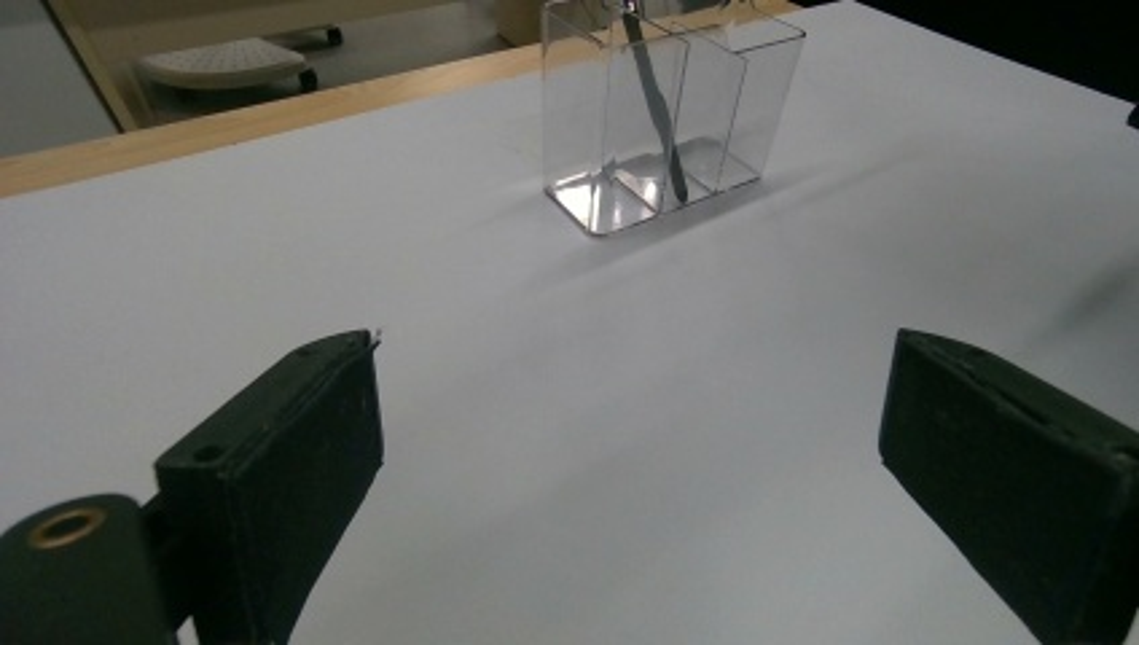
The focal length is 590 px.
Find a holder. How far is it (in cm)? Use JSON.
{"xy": [667, 87], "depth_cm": 26.8}
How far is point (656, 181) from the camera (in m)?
0.307
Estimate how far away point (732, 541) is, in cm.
20.0
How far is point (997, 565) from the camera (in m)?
0.074
